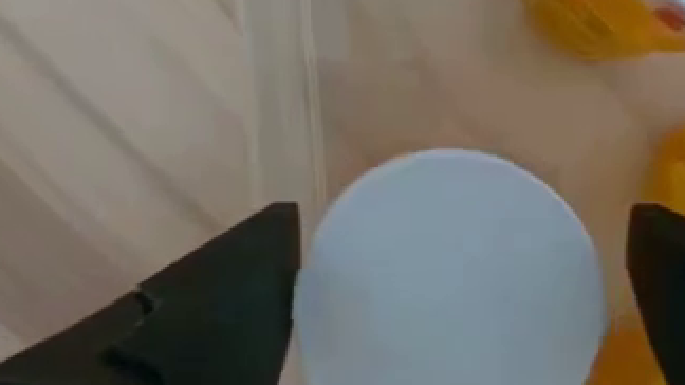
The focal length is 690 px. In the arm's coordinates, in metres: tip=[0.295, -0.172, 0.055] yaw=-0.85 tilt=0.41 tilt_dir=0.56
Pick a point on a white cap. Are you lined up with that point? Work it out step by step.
White cap: at (447, 290)
Spot straight below the gripper: (476, 228)
Gap right in the image ≈ -0.007 m
Gap up in the image ≈ -0.006 m
Image right, in the arm's axes = (cos(yaw), sin(yaw)) = (cos(-0.85), sin(-0.85)) = (0.660, -0.751)
Image up, in the arm's axes = (-sin(yaw), cos(yaw)) = (0.751, 0.660)
Move = gap right * image right + gap up * image up = -0.007 * (0.660, -0.751) + (-0.006) * (0.751, 0.660) = (-0.009, 0.001) m
Goal = tip + move = (0.295, -0.172) + (-0.009, 0.001) = (0.286, -0.171) m
Distance to move = sqrt((-0.009)^2 + 0.001^2) = 0.009 m
Lined up (within 0.02 m)? 0.009 < 0.02, so yes
